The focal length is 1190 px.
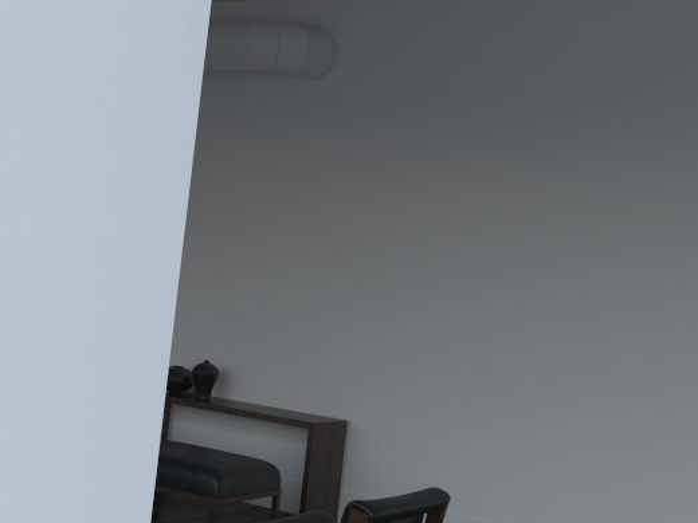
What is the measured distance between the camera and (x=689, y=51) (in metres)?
6.33

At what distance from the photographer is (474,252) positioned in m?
6.87

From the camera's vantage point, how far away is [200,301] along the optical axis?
25.6ft

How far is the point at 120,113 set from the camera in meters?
0.92

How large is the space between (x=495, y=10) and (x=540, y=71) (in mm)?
480

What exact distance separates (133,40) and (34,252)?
19 centimetres

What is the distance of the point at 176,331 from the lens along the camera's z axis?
311 inches

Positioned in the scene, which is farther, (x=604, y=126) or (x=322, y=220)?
(x=322, y=220)

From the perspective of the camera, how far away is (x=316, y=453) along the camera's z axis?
6863mm

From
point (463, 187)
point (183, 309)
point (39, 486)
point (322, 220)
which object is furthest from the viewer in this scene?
point (183, 309)

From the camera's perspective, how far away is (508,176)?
6798 mm

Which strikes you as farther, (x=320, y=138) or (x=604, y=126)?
(x=320, y=138)

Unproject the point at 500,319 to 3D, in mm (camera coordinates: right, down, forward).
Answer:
(849, 326, 6759)

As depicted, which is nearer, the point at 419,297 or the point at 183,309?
the point at 419,297

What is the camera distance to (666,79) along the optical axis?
638 cm

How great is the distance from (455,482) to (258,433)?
1.37 m

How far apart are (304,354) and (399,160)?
1340 mm

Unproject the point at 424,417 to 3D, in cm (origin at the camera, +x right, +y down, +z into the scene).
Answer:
(44, 90, 695)

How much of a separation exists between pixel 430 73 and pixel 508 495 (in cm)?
248

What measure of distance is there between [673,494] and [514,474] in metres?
0.86

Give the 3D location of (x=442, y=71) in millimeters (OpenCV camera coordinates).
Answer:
(554, -1130, 7053)

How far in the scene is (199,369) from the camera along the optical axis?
742 cm

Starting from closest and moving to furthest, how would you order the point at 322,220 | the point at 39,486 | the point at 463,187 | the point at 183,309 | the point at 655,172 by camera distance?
the point at 39,486, the point at 655,172, the point at 463,187, the point at 322,220, the point at 183,309
